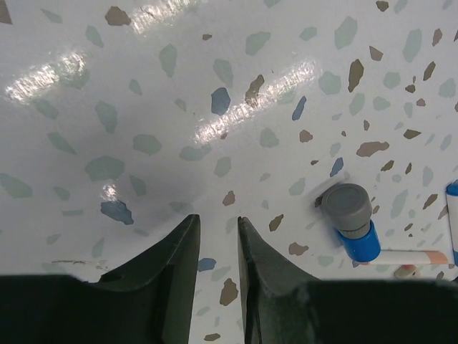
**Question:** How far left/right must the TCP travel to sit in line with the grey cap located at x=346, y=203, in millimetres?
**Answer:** 88 millimetres to the right.

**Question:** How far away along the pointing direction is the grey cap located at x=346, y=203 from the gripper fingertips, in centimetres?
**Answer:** 3 centimetres.

